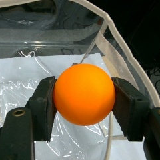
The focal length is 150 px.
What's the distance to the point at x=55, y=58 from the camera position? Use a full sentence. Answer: In this image, the depth of the point at x=55, y=58 is roughly 439 mm.
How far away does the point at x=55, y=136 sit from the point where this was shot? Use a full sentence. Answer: The point at x=55, y=136 is at a depth of 320 mm.
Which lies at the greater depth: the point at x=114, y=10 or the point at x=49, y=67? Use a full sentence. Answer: Out of the point at x=114, y=10 and the point at x=49, y=67, the one further from the camera is the point at x=114, y=10.
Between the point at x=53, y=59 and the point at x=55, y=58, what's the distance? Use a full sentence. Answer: The distance from the point at x=53, y=59 to the point at x=55, y=58 is 8 mm.
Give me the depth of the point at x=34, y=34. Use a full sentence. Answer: From where the picture was taken, the point at x=34, y=34 is about 302 mm away.
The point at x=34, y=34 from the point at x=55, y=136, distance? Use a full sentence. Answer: The segment joining the point at x=34, y=34 and the point at x=55, y=136 has a length of 227 mm.
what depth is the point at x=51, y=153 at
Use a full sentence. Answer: The photo places the point at x=51, y=153 at a depth of 299 mm.
